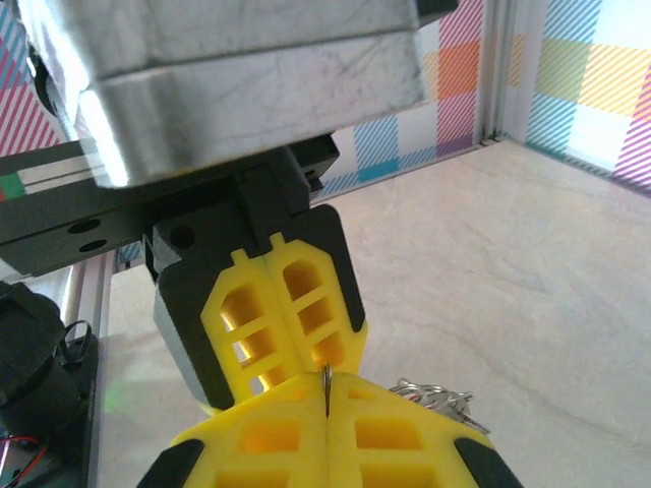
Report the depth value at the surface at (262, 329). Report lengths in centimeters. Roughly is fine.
Somewhere near 10 centimeters.

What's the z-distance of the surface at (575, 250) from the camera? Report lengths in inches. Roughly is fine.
It's 19 inches away.

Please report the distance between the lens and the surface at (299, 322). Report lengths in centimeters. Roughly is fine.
I'd estimate 11 centimeters.

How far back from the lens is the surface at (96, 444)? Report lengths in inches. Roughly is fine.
The camera is 14 inches from the surface at (96, 444).

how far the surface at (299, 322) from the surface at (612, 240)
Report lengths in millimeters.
approx 514 millimeters

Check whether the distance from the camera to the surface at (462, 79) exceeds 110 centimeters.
No

